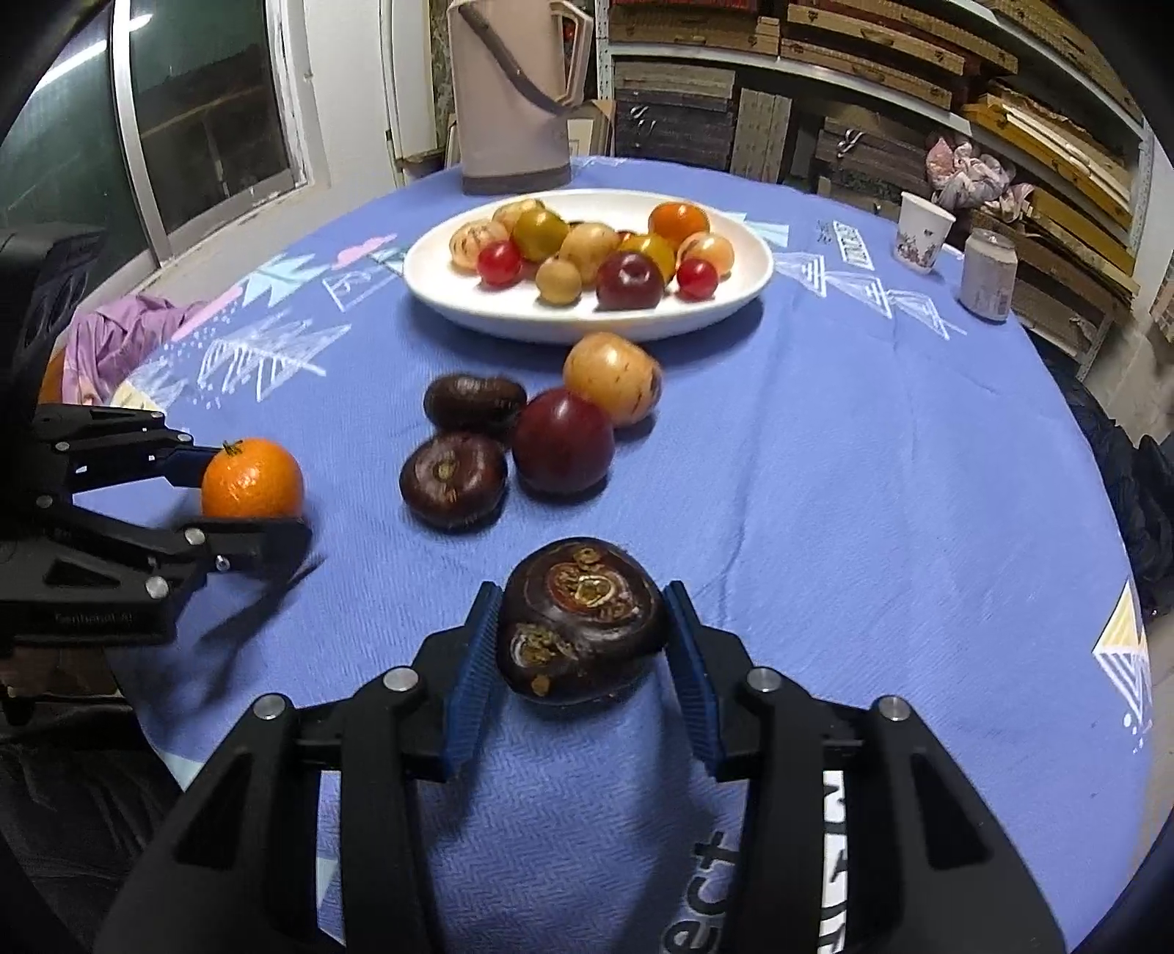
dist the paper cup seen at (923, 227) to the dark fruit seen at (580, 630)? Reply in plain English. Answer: 21.6 inches
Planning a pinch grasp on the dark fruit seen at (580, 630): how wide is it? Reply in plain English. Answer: That'd be about 1.6 inches.
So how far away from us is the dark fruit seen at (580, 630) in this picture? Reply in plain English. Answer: It's roughly 3.9 inches from the lens.
